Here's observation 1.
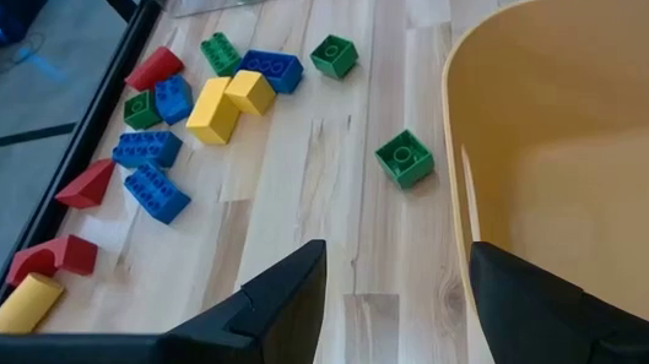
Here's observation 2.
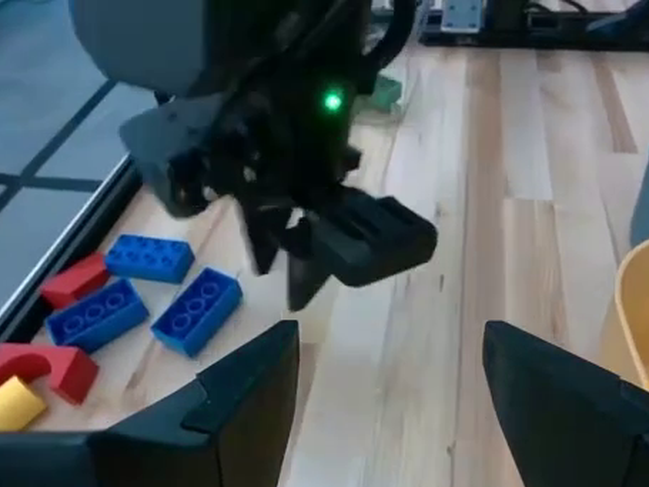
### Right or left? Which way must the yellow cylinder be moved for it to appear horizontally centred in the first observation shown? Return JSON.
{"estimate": "right"}

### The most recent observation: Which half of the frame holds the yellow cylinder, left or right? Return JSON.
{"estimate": "left"}

